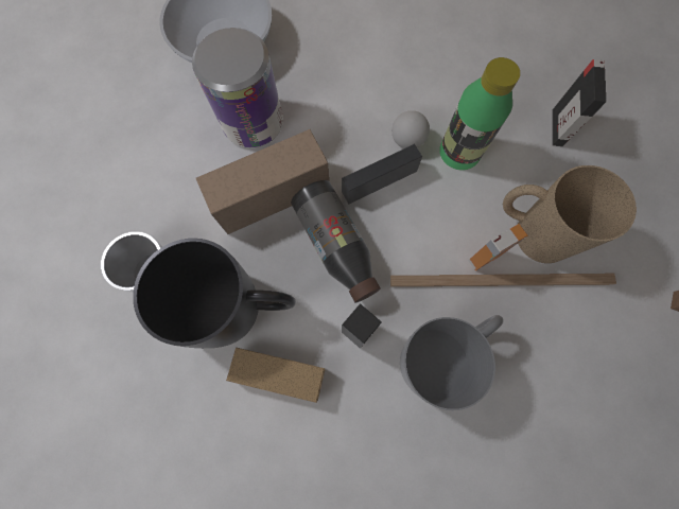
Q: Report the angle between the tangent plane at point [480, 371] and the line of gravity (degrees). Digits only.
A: 4
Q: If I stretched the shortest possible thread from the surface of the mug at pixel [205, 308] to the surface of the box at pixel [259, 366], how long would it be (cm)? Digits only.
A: 0.6
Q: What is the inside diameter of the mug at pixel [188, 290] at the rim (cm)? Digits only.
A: 8.6
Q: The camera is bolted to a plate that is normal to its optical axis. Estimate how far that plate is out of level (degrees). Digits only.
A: 16
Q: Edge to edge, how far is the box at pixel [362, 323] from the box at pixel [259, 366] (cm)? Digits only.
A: 3.8
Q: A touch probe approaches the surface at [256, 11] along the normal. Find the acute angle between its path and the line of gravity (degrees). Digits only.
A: 50
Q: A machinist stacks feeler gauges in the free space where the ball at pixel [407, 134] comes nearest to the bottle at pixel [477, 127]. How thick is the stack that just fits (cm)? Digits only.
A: 1.7
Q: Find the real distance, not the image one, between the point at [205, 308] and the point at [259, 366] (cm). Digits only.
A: 9.1
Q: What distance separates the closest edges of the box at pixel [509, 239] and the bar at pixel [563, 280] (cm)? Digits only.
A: 0.5
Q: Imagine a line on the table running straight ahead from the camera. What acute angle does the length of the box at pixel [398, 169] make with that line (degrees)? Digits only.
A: 64
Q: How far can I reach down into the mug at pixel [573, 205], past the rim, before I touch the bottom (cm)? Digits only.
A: 9.3
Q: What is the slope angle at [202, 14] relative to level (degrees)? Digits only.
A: 44
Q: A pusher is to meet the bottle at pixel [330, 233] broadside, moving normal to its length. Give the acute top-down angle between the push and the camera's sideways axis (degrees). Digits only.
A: 27
